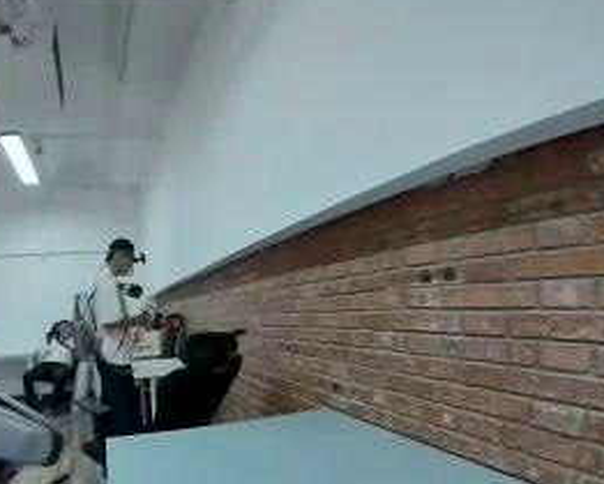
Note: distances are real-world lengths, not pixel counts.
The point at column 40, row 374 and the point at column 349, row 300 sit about 3.551 metres from each other.
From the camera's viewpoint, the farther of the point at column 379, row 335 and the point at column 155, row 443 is the point at column 379, row 335.
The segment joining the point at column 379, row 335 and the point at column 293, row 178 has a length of 0.591 metres.
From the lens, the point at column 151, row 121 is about 3.201 metres away.
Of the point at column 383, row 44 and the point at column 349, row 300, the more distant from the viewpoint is the point at column 349, row 300.
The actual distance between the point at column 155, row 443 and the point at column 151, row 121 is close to 3.154 metres.
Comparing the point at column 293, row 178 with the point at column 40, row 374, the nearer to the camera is the point at column 293, row 178.
